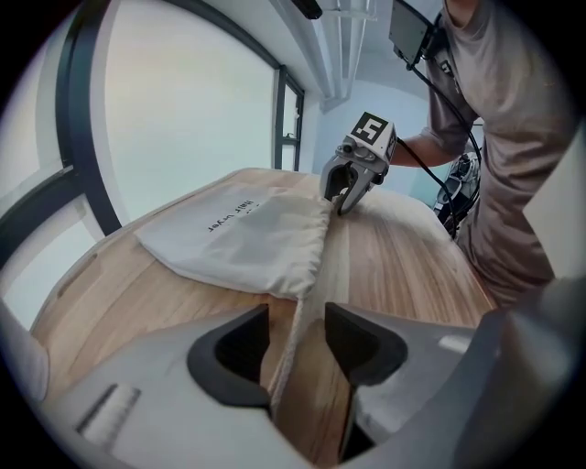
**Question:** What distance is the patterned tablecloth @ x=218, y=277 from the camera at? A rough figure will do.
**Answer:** patterned tablecloth not found

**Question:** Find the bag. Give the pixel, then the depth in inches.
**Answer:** x=239, y=233, 6 in

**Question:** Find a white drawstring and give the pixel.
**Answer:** x=296, y=329

